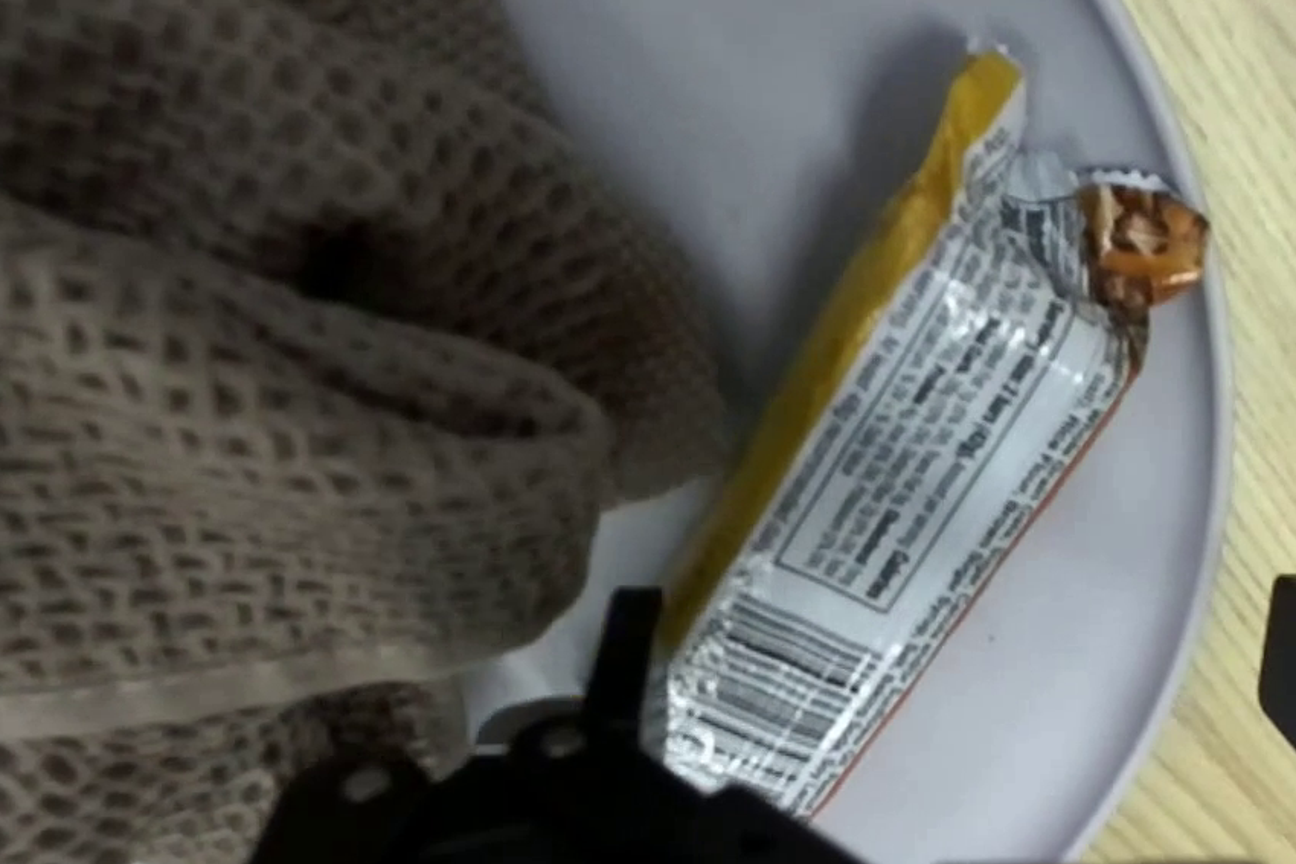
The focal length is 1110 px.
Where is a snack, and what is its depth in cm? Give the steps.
Location: (973, 354)
Endpoints: (785, 382), (1027, 522)
Apparent size = sqrt((1027 - 785)**2 + (522 - 382)**2) = 280 px
True size ~ 4.0 cm
Depth = focal length * true size / apparent size = 1110 * 4.0 / 280 = 15.9 cm
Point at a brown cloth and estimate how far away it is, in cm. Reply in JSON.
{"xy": [241, 364], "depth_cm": 10.3}
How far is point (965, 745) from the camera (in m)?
0.209
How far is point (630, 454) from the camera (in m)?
0.151
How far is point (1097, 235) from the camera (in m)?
0.157
